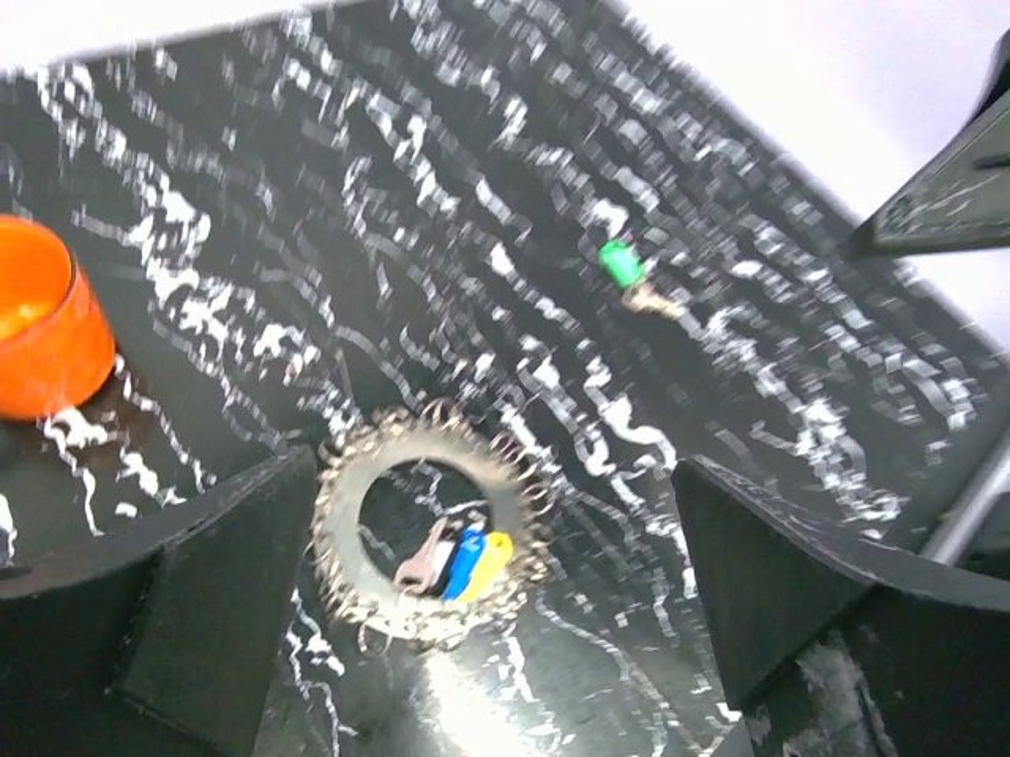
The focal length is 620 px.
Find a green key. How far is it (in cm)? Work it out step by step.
Pixel: (619, 259)
Edge pixels: (607, 243), (638, 283)
Span in the image = √((638 - 607)² + (283 - 243)²) = 51 px
Actual span ≈ 4.6 cm
Depth = focal length × actual span / span in the image = 620 × 4.6 / 51 = 55.9 cm
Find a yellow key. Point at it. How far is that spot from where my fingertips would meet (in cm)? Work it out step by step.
Where the fingertips would meet: pixel (499, 464), depth ≈ 14.9 cm
Yellow key: pixel (499, 548), depth ≈ 39.3 cm
Forward = object depth - fingertip depth = 39.3 - 14.9 = 24.4 cm
Right of the fingertips ≈ -0.3 cm
Down from the fingertips ≈ 8.5 cm
Straight-line distance = √(forward² + right² + down²) = √(24.4² + (-0.3)² + 8.5²) = 25.8 cm
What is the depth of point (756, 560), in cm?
9.3
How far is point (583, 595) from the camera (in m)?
0.396
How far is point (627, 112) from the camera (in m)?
0.642
